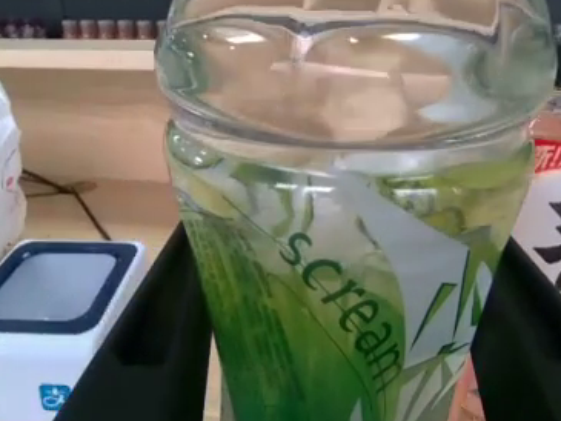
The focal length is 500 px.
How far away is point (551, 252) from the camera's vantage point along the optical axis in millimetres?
207

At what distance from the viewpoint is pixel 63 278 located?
34.1 cm

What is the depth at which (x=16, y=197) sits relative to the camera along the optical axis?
47.5 cm

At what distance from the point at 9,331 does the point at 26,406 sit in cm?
4.3

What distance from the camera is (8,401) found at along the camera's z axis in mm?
282

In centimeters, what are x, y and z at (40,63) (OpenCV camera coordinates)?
(-26.3, -16.1, 56.7)

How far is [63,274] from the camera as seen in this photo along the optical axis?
0.346 m

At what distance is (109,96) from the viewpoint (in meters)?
0.668

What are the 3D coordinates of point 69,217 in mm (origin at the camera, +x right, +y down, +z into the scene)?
(-248, 9, 602)

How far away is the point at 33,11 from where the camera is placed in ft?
7.015

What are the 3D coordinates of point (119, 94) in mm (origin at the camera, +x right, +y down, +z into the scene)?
(-209, -150, 665)

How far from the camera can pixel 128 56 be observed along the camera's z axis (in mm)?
541

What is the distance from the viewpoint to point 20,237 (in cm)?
54.9
